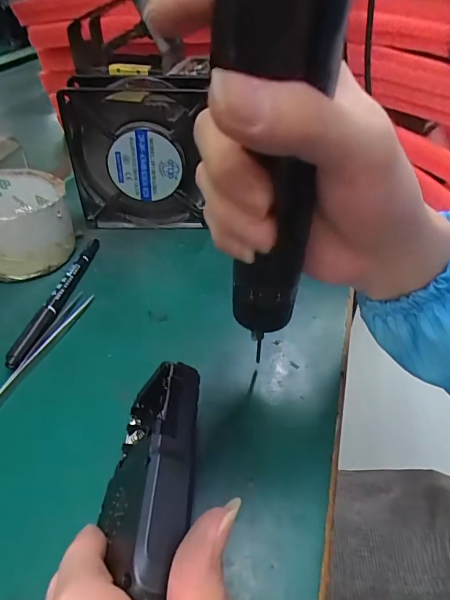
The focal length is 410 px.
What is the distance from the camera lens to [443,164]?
0.466 metres

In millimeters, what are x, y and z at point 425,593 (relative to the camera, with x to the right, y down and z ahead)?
(147, 214, 297)

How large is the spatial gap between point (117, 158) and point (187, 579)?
29.9cm

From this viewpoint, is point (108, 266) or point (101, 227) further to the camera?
point (101, 227)

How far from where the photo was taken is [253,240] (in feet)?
0.529

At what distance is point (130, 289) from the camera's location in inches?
12.53

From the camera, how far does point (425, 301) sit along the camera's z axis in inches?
8.15

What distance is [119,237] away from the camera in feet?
1.212

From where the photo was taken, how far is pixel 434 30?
15.87 inches

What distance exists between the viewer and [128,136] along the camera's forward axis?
318 millimetres

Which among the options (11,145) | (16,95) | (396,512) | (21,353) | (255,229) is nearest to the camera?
(255,229)

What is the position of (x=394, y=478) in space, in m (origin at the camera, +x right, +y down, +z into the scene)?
(0.155, 0.164, 0.372)

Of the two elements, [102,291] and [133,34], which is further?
[133,34]

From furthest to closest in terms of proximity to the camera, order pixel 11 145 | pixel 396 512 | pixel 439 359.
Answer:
pixel 11 145 → pixel 396 512 → pixel 439 359

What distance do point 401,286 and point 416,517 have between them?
0.731ft

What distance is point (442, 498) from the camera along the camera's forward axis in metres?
0.339

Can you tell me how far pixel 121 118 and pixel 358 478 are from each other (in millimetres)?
368

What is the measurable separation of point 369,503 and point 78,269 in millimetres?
305

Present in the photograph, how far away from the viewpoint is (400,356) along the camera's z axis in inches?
9.23

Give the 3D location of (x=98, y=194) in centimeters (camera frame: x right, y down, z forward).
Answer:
(-11.4, -9.5, 36.6)

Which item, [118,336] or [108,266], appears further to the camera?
[108,266]

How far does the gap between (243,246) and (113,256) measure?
210 mm

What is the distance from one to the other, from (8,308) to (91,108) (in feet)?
0.534
